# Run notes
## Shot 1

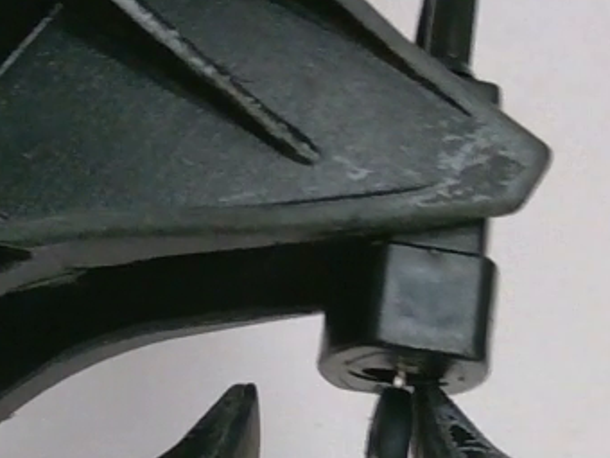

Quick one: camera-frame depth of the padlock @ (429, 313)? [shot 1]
roughly 11.3 cm

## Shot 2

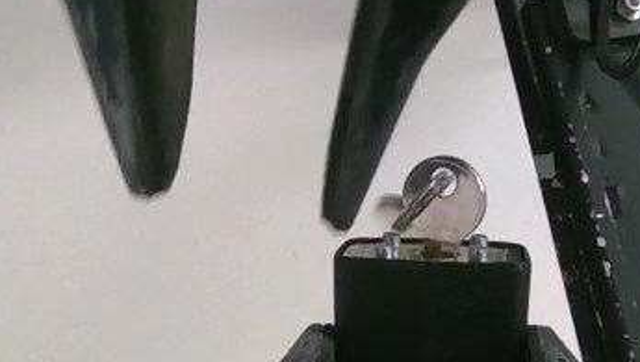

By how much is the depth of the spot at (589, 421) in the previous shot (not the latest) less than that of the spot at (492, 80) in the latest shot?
10.3 cm

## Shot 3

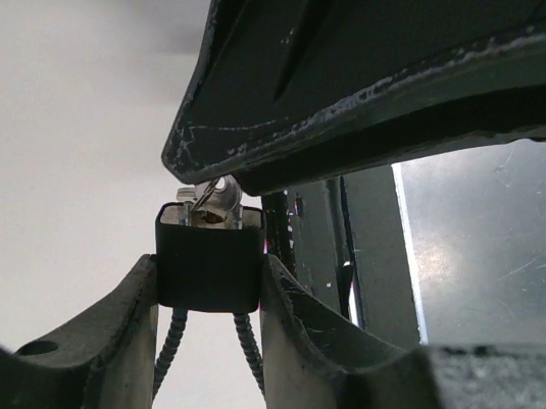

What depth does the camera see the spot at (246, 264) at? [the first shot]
roughly 16.9 cm

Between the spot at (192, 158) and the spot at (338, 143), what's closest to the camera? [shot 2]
the spot at (338, 143)

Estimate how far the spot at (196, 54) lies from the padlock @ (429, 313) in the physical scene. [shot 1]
roughly 5.0 cm

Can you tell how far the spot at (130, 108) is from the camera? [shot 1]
roughly 11.4 cm

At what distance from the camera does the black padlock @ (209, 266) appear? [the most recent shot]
roughly 13.0 cm

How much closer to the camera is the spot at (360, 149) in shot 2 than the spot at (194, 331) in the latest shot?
23.5 cm

